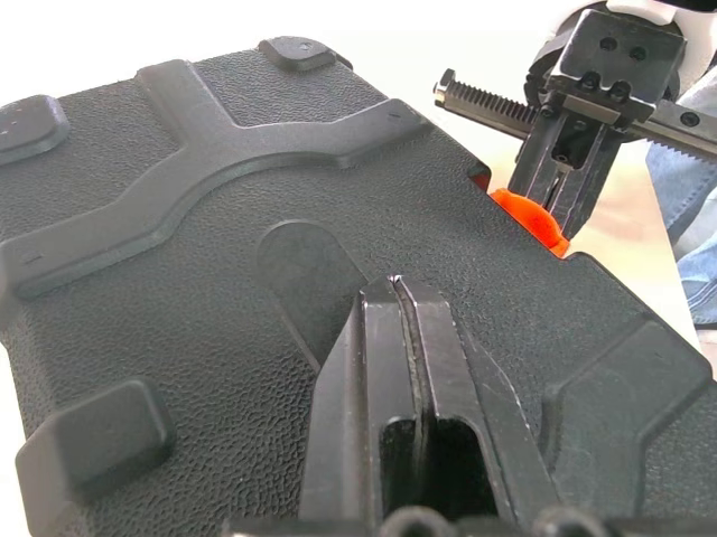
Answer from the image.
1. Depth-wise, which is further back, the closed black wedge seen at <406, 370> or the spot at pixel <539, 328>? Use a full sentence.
Comparing the spot at pixel <539, 328> and the closed black wedge seen at <406, 370>, the more distant object is the spot at pixel <539, 328>.
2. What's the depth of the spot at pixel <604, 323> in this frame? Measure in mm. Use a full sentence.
The spot at pixel <604, 323> lies at roughly 115 mm from the camera.
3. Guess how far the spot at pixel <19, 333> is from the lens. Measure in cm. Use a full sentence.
The camera sees the spot at pixel <19, 333> at a depth of 10.5 cm.
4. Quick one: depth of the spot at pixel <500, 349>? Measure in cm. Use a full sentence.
The distance between the lens and the spot at pixel <500, 349> is 10.8 cm.
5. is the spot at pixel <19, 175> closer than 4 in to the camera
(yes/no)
No
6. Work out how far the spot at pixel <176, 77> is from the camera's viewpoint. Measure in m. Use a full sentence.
In camera coordinates, the spot at pixel <176, 77> has a depth of 0.176 m.
